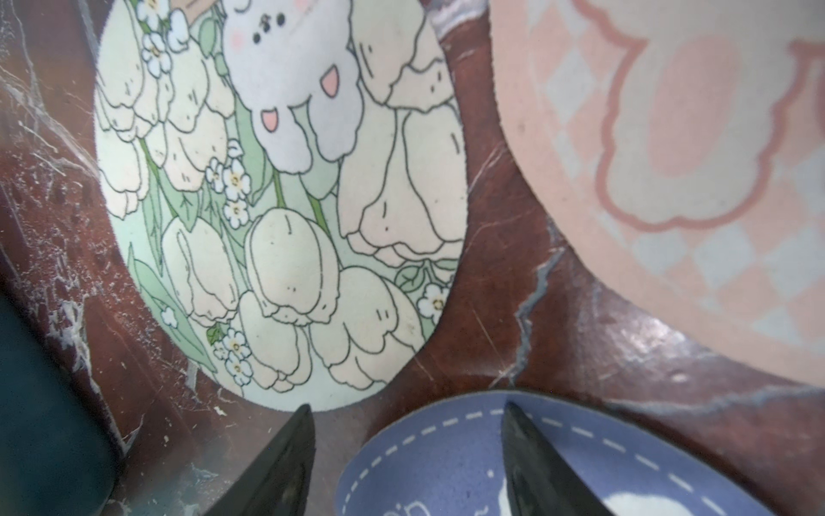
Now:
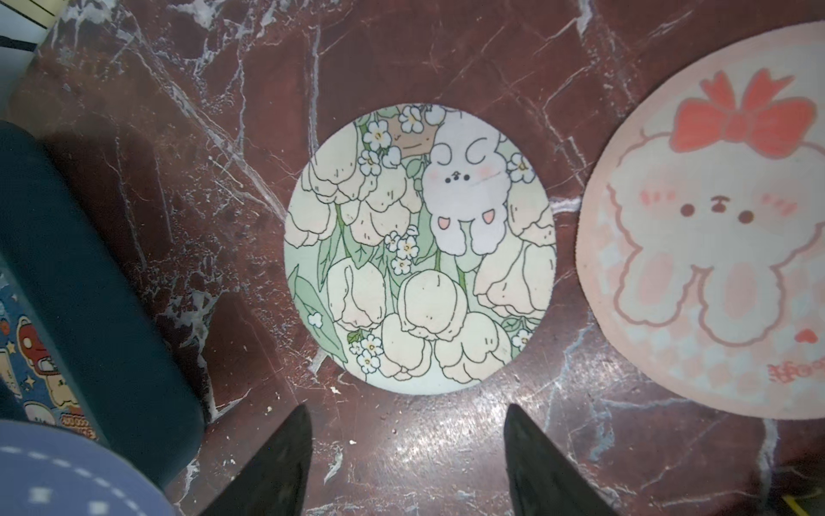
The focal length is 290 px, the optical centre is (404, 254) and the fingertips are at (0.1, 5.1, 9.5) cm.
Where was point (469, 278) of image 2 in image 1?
[328, 208]
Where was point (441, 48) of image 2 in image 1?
out of view
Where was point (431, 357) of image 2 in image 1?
[309, 352]
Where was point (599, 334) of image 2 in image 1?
[577, 270]
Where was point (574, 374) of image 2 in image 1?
[544, 356]
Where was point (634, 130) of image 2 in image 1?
out of view
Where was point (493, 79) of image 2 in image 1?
out of view
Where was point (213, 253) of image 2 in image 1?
[62, 250]
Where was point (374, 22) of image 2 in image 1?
out of view
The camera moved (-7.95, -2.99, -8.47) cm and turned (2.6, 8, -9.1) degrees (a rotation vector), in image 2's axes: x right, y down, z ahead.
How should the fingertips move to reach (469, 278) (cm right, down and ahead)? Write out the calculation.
Match in image 1: (328, 208)
Lens distortion: small
Corrected for the turn = (328, 208) rotated by (-2.6, -8, 9.1) degrees = (291, 204)
Parallax in x = 291 − 469 = -178 px
Pixels from centre = 291 − 404 = -113 px
Depth = (focal length × move right − pixels from centre × move ahead) ÷ parallax = (290 × (-7.95) − (-113) × (-8.47)) ÷ (-178) = (-2305.5 − 957.11) ÷ (-178) = -3262.61 ÷ (-178) = 18.3 cm
Right of the camera = (x − centre x) × depth ÷ focal length = (469 − 404) × 18.3 ÷ 290 = 4.1 cm
Down from the camera = (y − centre y) × depth ÷ focal length = (278 − 254) × 18.3 ÷ 290 = 1.5 cm
Offset = (right, down, depth) − fingertips = (4.1, 1.5, 18.3) − (0.1, 5.1, 9.5) = (4.0, -3.6, 8.8) cm
If I closed now, would that point be between the fingertips? no
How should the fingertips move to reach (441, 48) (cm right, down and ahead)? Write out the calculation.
Match in image 1: out of view, so can't triangulate
Estimated depth ≈ 17.2 cm
Right of the camera ≈ 2.2 cm
Down from the camera ≈ -11.4 cm
Offset = (right, down, depth) − fingertips = (2.2, -11.4, 17.2) − (0.1, 5.1, 9.5) = (2.1, -16.5, 7.7) cm
If I closed now, would that point be between the fingertips? no
